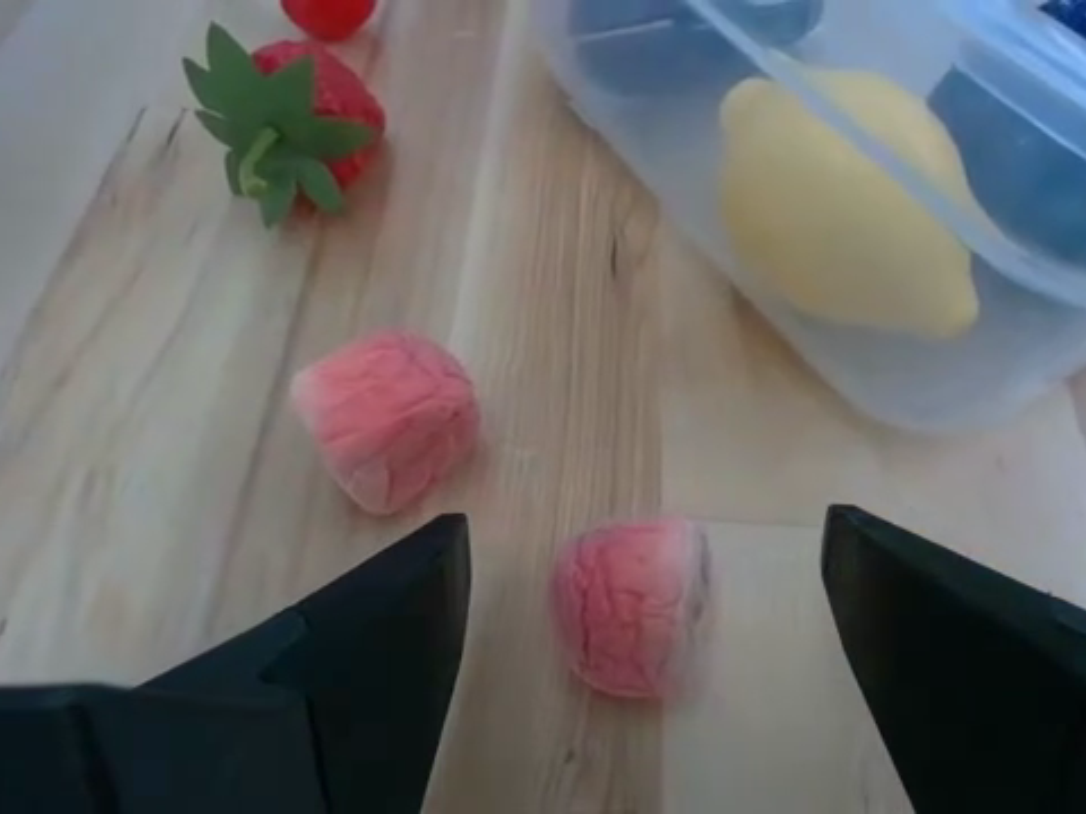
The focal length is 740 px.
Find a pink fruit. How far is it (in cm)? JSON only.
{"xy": [383, 399], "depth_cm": 12.0}
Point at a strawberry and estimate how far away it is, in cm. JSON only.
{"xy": [292, 114], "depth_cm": 14.9}
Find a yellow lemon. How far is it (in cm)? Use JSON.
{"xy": [835, 238], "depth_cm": 12.2}
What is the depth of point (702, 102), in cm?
18.8
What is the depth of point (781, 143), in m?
0.124
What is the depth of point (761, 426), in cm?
14.7
